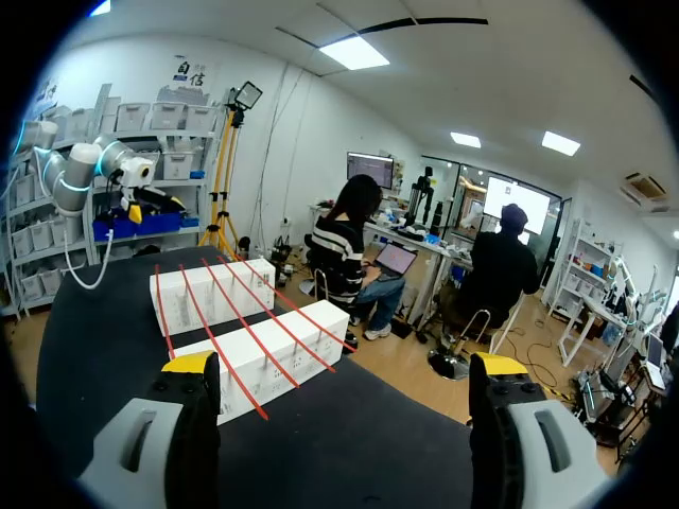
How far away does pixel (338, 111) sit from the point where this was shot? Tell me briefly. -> Roughly 297 cm from the viewpoint.
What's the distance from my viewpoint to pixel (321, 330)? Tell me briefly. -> About 31 cm.
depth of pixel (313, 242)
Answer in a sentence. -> I'd say 123 cm.
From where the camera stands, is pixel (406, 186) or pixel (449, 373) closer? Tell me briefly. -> Pixel (449, 373), I think.
